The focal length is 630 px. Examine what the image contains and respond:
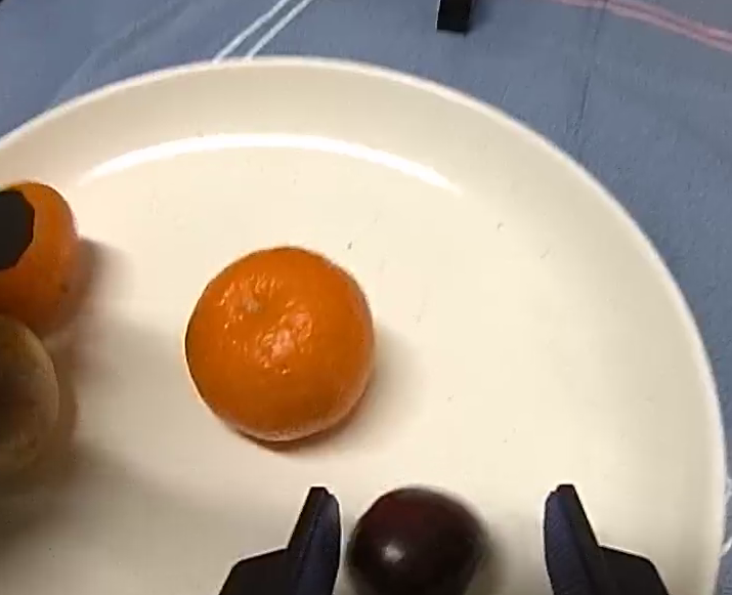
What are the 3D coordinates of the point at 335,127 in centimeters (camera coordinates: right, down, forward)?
(-1.1, -5.9, 21.4)

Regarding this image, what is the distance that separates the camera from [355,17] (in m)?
0.323

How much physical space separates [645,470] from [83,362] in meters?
0.159

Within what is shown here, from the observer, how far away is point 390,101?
209 mm

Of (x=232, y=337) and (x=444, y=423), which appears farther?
(x=444, y=423)

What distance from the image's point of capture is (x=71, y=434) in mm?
162

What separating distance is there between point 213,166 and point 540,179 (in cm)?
11.2

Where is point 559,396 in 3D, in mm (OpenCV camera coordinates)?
(52, 26, 162)

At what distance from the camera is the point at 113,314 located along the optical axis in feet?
0.609

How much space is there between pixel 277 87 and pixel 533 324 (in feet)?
0.402

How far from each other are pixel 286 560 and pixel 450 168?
5.60 inches

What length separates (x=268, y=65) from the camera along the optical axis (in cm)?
21.6

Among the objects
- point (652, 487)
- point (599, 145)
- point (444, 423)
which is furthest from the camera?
point (599, 145)

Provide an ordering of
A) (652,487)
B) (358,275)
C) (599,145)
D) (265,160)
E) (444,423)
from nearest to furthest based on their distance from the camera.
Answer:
(652,487), (444,423), (358,275), (265,160), (599,145)

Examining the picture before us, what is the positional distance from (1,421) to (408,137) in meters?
0.152

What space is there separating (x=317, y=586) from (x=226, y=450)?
6.8 cm

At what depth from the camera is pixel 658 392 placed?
0.475 ft

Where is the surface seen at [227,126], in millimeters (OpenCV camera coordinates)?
(-51, -62, 218)

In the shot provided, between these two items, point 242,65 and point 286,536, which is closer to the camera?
point 286,536

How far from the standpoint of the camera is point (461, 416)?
0.534 feet

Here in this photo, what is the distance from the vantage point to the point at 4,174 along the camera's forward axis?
19.7cm

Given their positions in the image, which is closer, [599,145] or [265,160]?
[265,160]

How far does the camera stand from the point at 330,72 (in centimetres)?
21.4
